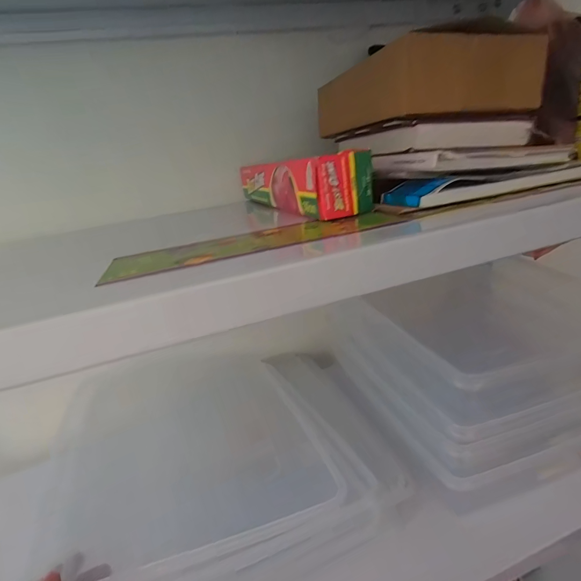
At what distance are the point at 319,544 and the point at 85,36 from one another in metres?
0.84

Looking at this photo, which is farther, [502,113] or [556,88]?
[556,88]

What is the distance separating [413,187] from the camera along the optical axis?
287 mm

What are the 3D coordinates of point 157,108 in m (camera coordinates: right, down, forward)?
(-0.243, -0.333, 0.653)

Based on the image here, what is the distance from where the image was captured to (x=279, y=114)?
2.185 feet

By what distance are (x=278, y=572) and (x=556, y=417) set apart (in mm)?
354

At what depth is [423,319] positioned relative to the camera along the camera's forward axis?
31.41 inches

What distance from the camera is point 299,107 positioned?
2.145 ft

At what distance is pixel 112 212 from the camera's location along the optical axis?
2.064 feet

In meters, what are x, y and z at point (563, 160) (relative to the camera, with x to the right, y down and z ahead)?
(0.261, -0.124, 0.341)

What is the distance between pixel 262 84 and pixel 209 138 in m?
0.14

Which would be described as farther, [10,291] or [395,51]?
[10,291]

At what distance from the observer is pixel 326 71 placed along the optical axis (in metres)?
0.63

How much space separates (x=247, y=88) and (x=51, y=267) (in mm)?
462

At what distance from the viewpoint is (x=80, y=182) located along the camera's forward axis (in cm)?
60.3

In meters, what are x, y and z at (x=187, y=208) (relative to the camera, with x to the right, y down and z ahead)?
(-0.197, -0.158, 0.683)

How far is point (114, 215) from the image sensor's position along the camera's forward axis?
63.1 centimetres

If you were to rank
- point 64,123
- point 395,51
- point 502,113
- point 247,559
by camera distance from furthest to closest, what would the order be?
point 64,123, point 247,559, point 502,113, point 395,51

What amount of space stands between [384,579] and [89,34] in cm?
90.9

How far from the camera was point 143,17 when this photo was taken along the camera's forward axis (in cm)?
62.5

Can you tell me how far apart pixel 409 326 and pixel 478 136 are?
0.54 meters

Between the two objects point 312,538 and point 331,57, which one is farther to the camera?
point 331,57

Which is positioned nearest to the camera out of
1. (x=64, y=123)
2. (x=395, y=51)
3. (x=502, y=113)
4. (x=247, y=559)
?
(x=395, y=51)
